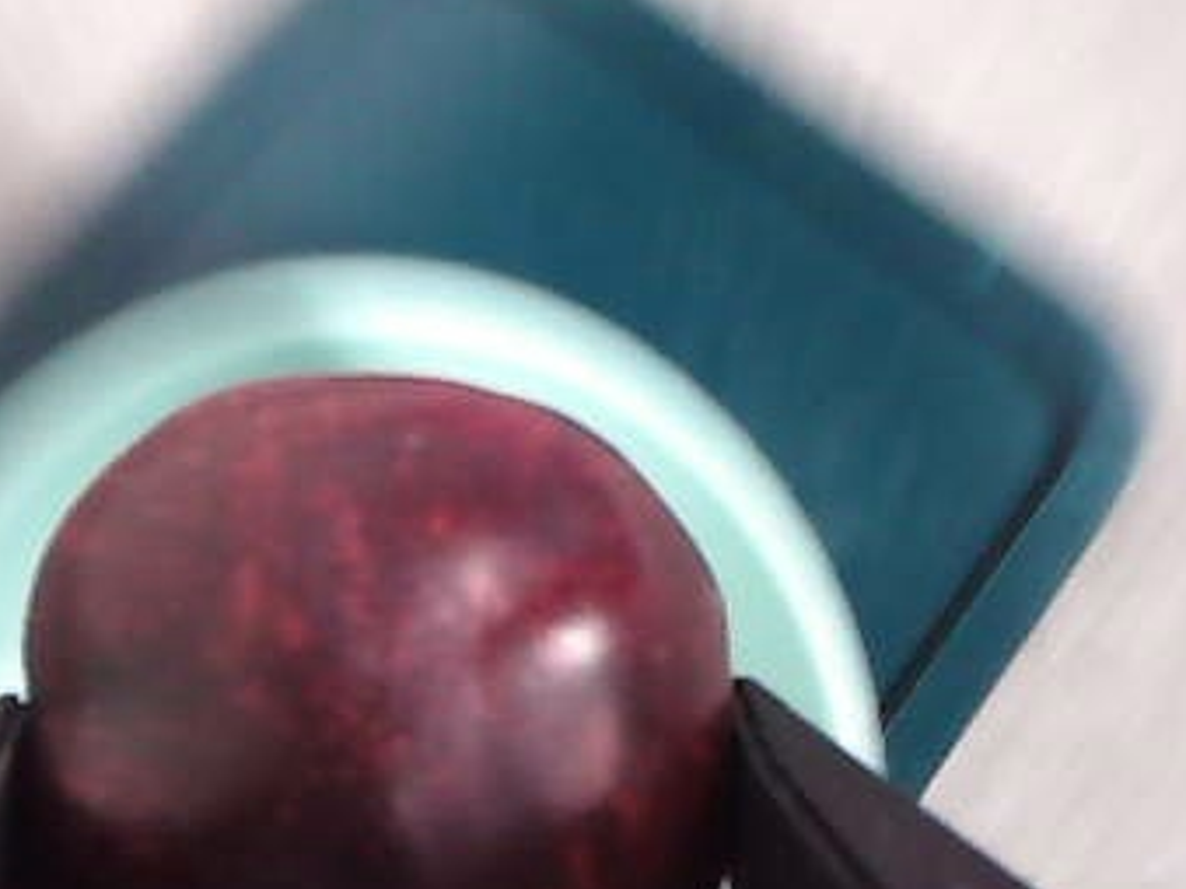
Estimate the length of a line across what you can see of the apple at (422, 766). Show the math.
Real span ≈ 4.7 cm
Edge pixels: (27, 747), (723, 782)
Span in pixels = √((723 - 27)² + (782 - 747)²) = 697 px
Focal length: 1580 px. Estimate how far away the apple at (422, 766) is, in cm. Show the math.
Distance = focal length · real span / span in pixels = 1580 · 4.7 / 697 = 10.7 cm
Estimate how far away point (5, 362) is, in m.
0.27
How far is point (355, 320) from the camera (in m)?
0.21
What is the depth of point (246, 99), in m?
0.28
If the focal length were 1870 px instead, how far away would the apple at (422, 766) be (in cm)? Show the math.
Distance = focal length · real span / span in pixels = 1870 · 4.7 / 697 = 12.6 cm
